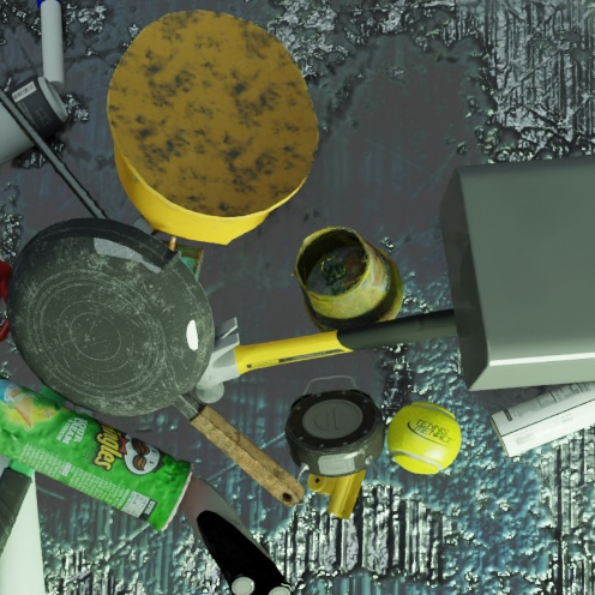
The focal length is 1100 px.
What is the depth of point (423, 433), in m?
0.968
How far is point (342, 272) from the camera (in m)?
0.984
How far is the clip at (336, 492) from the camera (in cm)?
103.6
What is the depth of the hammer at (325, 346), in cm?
102.8
